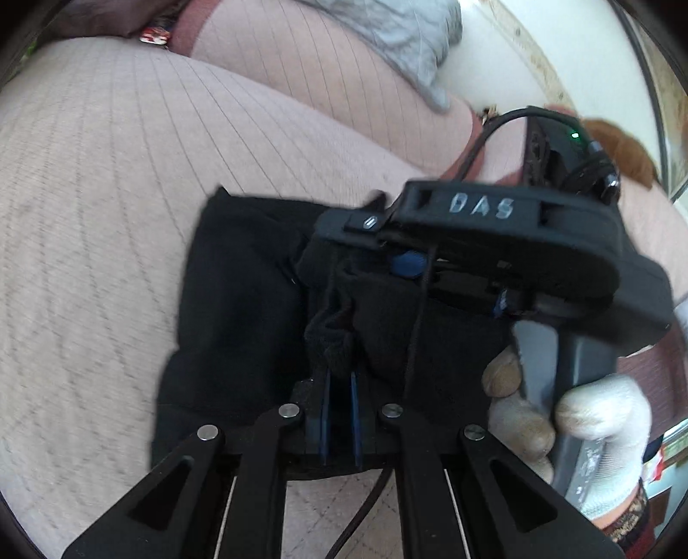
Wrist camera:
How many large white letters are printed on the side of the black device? Three letters
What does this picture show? A black piece of clothing lies on a pale quilted cover while a gloved hand works a black hand-held gripper over it, with another gripper's jaws in the foreground.
The spot at (279,333) — depth in meters? 0.142 meters
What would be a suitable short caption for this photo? Grippers handling dark fabric
which one is more distant the black pants at (241,310) or the spot at (203,355) the black pants at (241,310)
